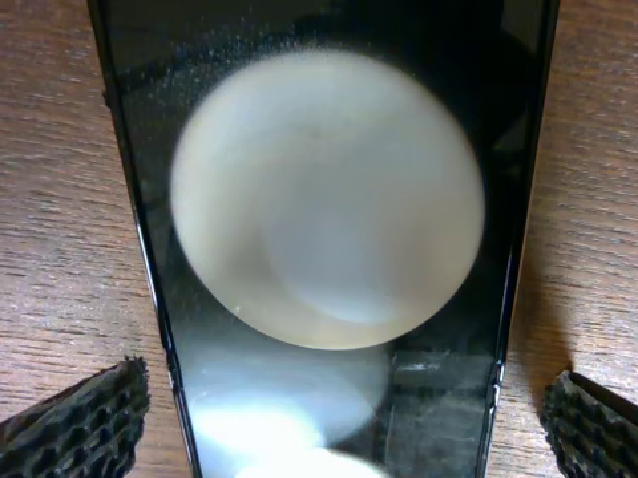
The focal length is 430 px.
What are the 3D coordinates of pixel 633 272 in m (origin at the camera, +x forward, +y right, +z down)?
(0.080, 0.062, 0.007)

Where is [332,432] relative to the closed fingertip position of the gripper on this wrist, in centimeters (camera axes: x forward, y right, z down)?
(1.1, -0.4, 1.4)

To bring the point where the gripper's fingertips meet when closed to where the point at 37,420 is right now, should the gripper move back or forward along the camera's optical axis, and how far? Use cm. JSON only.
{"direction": "back", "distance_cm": 2.4}

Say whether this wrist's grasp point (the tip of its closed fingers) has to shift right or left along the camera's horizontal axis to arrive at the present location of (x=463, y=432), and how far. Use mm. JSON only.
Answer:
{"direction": "right", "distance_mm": 27}

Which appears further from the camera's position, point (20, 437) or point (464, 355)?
point (464, 355)

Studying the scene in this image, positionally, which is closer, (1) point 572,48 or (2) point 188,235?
(1) point 572,48

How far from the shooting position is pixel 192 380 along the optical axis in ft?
0.348

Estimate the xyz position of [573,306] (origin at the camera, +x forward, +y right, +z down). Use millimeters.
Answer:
(84, 53, 14)

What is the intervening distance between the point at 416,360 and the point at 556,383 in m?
0.032

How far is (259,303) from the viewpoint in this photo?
0.093m

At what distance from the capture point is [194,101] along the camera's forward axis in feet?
0.260

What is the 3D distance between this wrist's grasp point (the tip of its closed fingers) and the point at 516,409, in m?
0.039

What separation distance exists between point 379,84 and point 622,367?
0.260ft

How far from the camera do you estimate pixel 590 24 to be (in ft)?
0.217

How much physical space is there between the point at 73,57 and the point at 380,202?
0.062 metres

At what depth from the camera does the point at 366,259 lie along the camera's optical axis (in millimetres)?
86

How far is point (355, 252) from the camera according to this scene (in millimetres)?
85

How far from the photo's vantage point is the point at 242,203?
85mm

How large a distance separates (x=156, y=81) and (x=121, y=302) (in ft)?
0.164

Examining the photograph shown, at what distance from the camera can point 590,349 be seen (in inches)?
3.44

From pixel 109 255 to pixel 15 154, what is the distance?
0.026 meters

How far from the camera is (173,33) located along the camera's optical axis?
0.076m

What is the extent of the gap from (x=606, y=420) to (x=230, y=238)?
7.9 cm

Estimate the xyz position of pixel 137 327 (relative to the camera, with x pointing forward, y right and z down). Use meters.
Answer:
(0.103, -0.042, 0.020)
